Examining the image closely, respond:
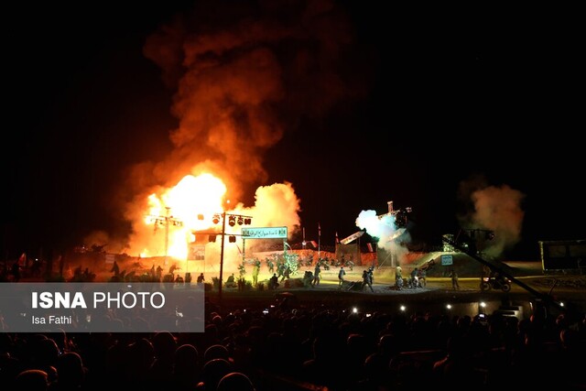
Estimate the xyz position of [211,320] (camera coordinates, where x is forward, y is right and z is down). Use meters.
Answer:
(12.05, -2.49, 3.78)

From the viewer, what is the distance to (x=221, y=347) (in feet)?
21.4

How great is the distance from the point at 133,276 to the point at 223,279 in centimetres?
913

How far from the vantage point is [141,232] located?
213 ft

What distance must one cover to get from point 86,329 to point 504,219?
2008 inches

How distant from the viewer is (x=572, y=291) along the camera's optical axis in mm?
24672

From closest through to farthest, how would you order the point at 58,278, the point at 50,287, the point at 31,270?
1. the point at 50,287
2. the point at 58,278
3. the point at 31,270

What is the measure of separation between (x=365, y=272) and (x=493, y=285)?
328 inches

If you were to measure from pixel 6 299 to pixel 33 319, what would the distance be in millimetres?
5630

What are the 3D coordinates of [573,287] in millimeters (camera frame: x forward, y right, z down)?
(27656, 19556, 6380)

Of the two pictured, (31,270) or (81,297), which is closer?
(81,297)

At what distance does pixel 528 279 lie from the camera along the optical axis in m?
31.5

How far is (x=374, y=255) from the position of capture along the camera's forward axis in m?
47.5

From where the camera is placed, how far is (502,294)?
78.8 feet

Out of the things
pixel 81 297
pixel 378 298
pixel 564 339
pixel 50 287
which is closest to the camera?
pixel 564 339

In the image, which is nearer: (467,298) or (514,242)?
(467,298)

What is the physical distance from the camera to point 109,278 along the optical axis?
125 feet

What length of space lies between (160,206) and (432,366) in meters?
59.6

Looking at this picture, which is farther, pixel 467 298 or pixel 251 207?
pixel 251 207

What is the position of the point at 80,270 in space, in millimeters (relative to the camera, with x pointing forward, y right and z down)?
(34875, -18706, 6597)

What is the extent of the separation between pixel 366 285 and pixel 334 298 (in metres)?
5.92

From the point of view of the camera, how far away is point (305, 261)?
1901 inches

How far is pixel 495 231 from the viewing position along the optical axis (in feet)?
162
